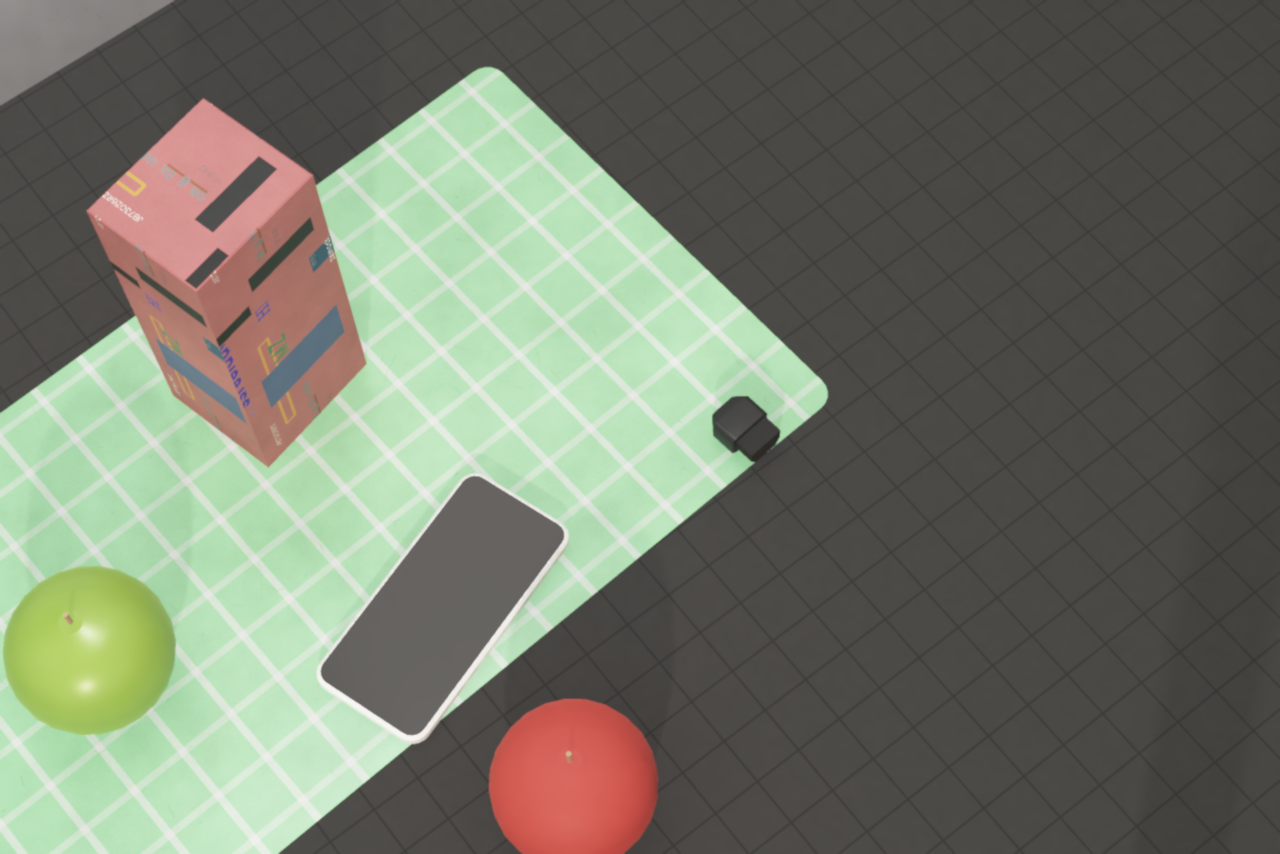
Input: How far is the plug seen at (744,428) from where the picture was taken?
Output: 118.3cm.
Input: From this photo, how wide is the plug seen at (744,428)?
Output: 3.5cm.
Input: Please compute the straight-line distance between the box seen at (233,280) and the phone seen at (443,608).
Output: 21.3cm.
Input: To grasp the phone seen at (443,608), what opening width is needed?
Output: 6.8cm.
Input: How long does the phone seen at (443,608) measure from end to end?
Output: 14.1cm.
